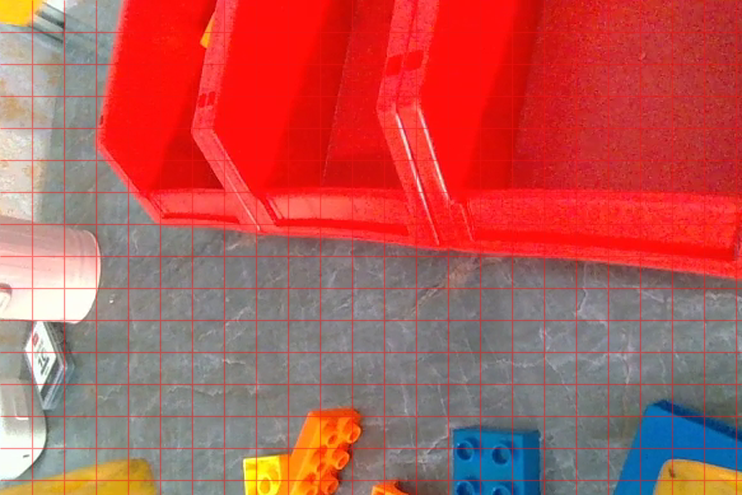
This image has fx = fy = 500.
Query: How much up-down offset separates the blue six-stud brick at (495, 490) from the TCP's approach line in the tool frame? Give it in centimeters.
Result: I'd say 8.3 cm down.
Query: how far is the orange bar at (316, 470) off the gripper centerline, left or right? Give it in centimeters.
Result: Probably 4.5 cm left.
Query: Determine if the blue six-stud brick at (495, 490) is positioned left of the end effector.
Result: nope
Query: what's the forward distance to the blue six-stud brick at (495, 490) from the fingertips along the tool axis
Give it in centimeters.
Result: 7.5 cm from the fingertips.
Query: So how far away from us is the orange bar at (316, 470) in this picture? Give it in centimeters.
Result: It's 25.2 cm away.
